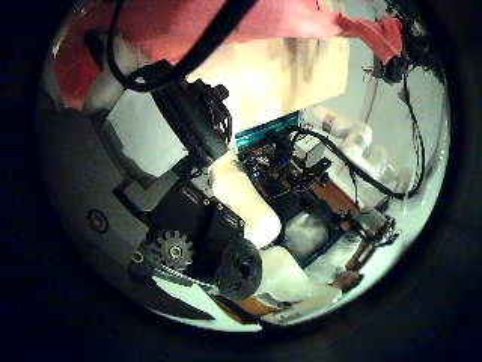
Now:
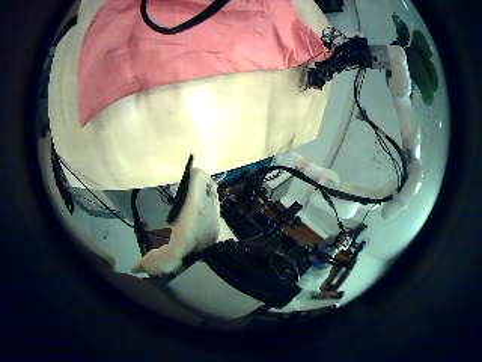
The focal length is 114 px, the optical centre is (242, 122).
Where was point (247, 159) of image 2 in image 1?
[270, 112]
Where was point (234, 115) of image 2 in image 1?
[243, 69]
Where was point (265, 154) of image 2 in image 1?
[288, 109]
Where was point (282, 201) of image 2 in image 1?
hidden
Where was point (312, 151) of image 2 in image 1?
[345, 110]
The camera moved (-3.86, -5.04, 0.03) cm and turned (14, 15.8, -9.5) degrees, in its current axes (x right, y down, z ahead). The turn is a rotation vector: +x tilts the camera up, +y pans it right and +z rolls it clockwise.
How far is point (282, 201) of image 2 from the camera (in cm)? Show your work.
Match in image 1: hidden, so can't triangulate
Depth by eye ≈ 145.4 cm
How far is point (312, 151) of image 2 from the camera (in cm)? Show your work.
Match in image 1: (345, 110)
Lens distortion: too large to triangulate
Depth by eye ≈ 115.4 cm
